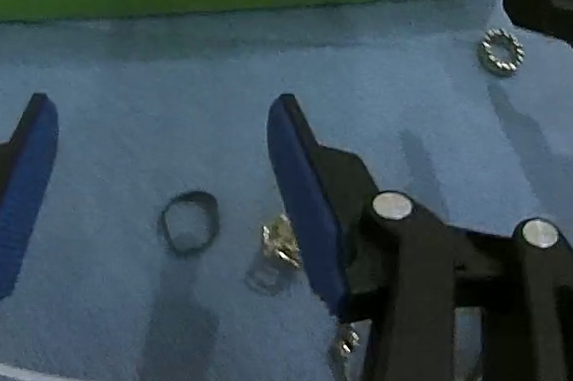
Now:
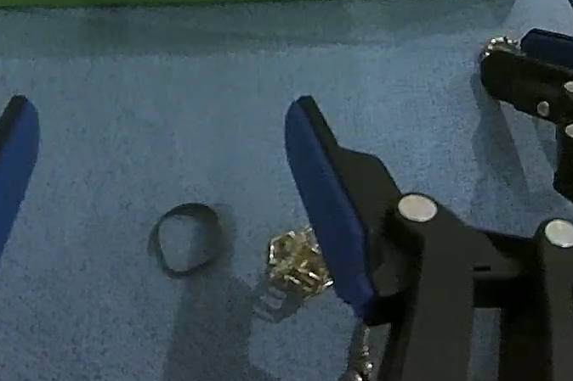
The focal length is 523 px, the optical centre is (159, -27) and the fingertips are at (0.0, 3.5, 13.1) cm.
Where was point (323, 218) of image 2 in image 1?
[300, 215]
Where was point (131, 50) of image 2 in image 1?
[139, 54]
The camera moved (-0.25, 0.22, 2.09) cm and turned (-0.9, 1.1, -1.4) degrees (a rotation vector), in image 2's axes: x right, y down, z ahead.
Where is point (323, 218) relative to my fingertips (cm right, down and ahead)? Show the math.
Match in image 1: (300, 215)
Lens distortion: too large to triangulate
Depth by eye ~ 8.7 cm
Right of the camera ~ 3.1 cm
Down from the camera ~ 4.6 cm
From the fingertips = (right, down, depth) - fingertips = (3.1, 4.6, 8.7) - (0.0, 3.5, 13.1) = (3.1, 1.1, -4.4) cm
Would closing now pinch that exact spot? maybe
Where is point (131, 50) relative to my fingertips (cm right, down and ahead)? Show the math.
Match in image 1: (139, 54)
Lens distortion: small
Without the rotation = (139, 54) rotated by (0.9, -1.1, 1.4) degrees = (127, 45)
Shift in y = 45 - 50 = -5 px, too small to triangulate
Depth by eye ~ 17.8 cm
Right of the camera = (x - centre x) * depth / focal length = (131 - 159) * 17.8 / 523 = -1.0 cm
Down from the camera = (y - centre y) * depth / focal length = (50 - (-27)) * 17.8 / 523 = 2.6 cm
From the fingertips = (right, down, depth) - fingertips = (-1.0, 2.6, 17.8) - (0.0, 3.5, 13.1) = (-1.0, -0.9, 4.7) cm
Would closing now pinch that exact spot? no
